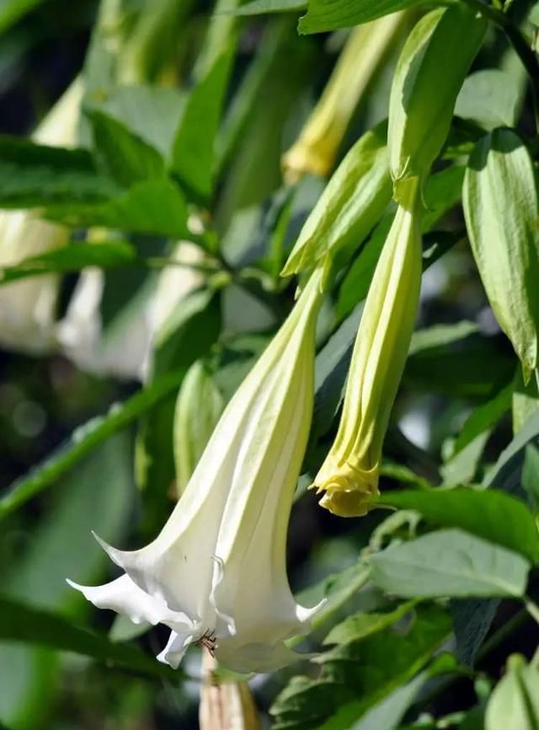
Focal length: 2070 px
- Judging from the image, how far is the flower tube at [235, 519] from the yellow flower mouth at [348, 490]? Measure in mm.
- My estimate is 59 millimeters.
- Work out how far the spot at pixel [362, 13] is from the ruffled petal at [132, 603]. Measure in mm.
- Approximately 301 millimeters.
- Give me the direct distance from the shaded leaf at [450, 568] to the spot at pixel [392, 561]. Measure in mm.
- 30 millimeters
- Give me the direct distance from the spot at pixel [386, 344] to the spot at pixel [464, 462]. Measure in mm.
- approx 244 millimeters
